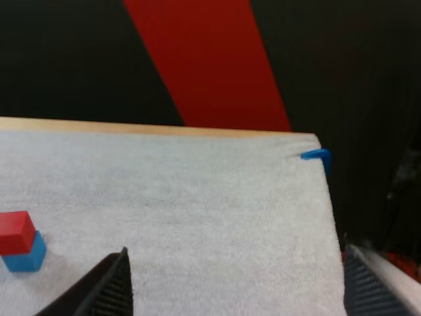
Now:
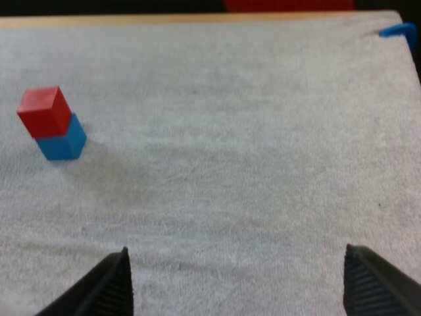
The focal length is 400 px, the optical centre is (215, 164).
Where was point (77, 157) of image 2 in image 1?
[38, 269]
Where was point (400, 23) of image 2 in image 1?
[318, 148]
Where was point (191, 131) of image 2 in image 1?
[142, 244]
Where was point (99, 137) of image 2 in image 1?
[59, 249]
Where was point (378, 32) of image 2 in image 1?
[300, 155]
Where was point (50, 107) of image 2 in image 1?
[19, 232]
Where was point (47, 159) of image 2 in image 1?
[10, 271]
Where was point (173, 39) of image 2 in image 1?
[129, 149]
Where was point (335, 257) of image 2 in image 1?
out of view
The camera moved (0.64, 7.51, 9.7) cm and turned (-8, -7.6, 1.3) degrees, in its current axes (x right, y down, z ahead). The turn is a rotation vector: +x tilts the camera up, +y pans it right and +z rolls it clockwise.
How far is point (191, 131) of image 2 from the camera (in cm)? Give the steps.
In image 1: (142, 244)
Lens distortion: small
Without the rotation = (142, 244) rotated by (8, 7.6, -1.3) degrees = (198, 187)
Parallax in y = 187 − 131 = 56 px
Pixels from centre = 187 − 164 = 23 px
Depth = (focal length × move down − pixels from centre × move ahead) / parallax = (400 × 7.51 − 23 × 9.7) / 56 = (3004 − 223.1) / 56 = 2780.9 / 56 = 49.7 cm
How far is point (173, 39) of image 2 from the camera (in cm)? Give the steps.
In image 1: (129, 149)
Lens distortion: small
Without the rotation = (129, 149) rotated by (8, 7.6, -1.3) degrees = (182, 95)
Parallax in y = 95 − 39 = 56 px
Pixels from centre = 95 − 164 = -69 px
Depth = (focal length × move down − pixels from centre × move ahead) / parallax = (400 × 7.51 − (-69) × 9.7) / 56 = (3004 − (-669.3)) / 56 = 3673.3 / 56 = 65.6 cm
